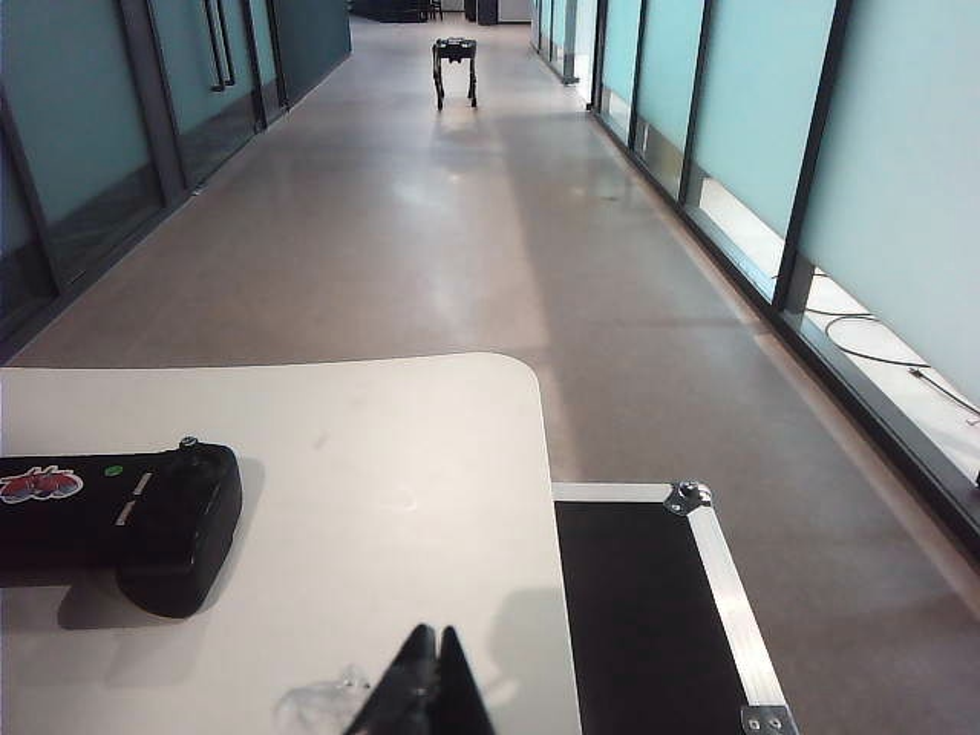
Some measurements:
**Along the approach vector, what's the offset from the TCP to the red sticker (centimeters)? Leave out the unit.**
23.9

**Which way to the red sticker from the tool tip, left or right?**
left

